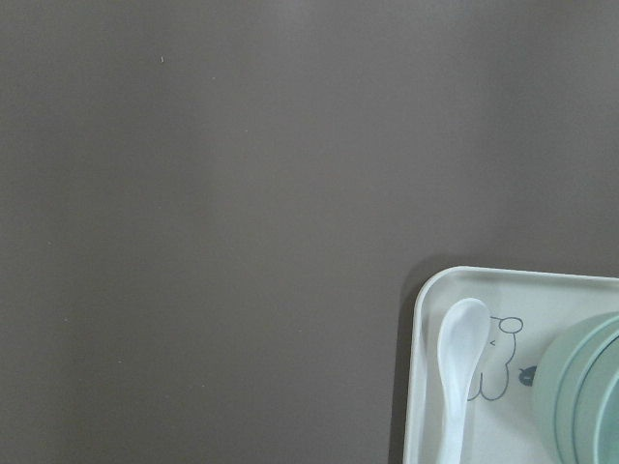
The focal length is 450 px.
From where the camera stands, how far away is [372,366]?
1.059 ft

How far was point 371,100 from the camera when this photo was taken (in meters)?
0.323

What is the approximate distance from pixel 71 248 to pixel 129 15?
0.523 ft

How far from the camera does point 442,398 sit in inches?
12.40

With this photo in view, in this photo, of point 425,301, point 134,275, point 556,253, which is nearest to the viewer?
point 134,275

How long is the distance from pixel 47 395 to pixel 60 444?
0.108ft

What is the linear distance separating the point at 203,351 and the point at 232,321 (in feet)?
0.091

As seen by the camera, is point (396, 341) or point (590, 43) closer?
point (396, 341)

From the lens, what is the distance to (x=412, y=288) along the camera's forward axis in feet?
1.074

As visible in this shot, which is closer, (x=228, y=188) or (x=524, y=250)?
(x=228, y=188)

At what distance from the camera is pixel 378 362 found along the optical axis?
32.3 cm

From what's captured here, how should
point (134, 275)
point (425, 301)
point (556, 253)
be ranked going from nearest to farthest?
point (134, 275) → point (425, 301) → point (556, 253)

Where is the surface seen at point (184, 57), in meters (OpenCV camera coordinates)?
(-0.085, -0.120, 0.304)

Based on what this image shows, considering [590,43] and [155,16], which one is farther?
[590,43]

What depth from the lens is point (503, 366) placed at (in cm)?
33.5

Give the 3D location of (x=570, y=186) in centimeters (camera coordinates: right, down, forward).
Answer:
(20.0, -3.8, 34.6)

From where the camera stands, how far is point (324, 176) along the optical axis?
31.8 centimetres

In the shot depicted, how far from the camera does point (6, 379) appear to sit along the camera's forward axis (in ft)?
0.945

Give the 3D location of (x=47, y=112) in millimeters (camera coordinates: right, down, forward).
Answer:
(-171, -80, 292)

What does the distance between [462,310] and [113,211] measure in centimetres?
24.5

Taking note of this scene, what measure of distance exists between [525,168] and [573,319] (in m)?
0.121

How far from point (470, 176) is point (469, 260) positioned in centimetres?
6.3

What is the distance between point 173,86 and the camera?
303mm
